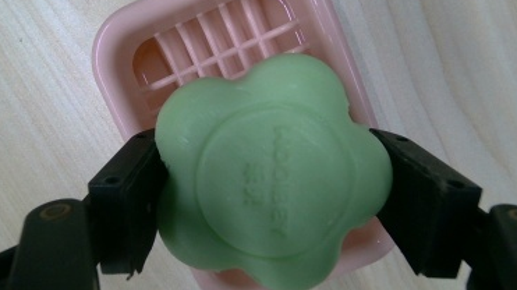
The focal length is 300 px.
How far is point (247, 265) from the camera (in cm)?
7.4
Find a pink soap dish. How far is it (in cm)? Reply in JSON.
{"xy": [248, 11], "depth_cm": 11.6}
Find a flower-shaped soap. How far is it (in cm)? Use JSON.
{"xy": [280, 173], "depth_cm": 6.8}
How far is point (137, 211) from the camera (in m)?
0.07
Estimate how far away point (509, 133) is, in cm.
13.8
